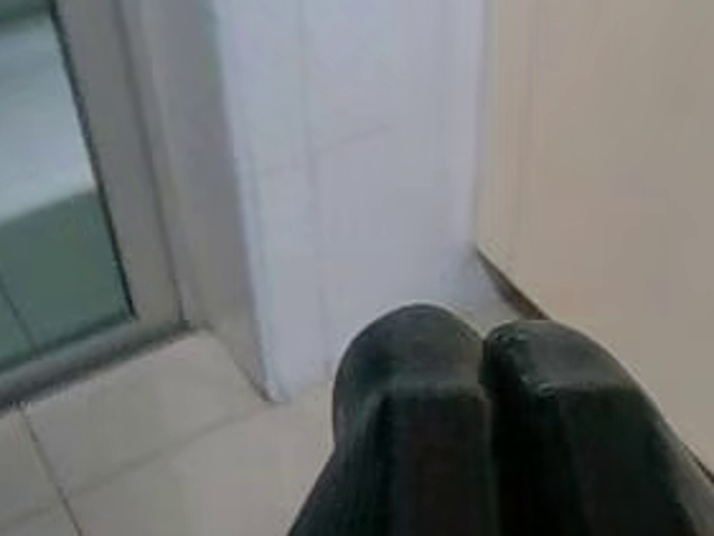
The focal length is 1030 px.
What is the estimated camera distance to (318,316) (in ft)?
3.26

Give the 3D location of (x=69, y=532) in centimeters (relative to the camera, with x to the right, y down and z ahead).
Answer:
(-25.5, 23.6, 92.0)

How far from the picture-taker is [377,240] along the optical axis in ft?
3.20

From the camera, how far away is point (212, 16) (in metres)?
0.76

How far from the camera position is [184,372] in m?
1.07

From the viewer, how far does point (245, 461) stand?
976 mm

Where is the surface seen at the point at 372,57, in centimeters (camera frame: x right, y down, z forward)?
(1.4, -17.3, 83.8)

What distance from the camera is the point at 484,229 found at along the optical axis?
1.05 m

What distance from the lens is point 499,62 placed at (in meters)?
0.92

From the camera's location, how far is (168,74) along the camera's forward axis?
88.4cm

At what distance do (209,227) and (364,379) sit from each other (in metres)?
0.88

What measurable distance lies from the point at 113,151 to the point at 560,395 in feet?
3.01

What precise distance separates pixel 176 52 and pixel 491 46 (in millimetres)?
275

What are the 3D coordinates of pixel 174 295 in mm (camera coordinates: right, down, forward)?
(-193, 30, 1093)

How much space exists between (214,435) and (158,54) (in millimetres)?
368

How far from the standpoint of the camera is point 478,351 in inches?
3.63

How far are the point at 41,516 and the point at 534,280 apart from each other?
52.5 cm

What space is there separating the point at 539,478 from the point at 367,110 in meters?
0.81
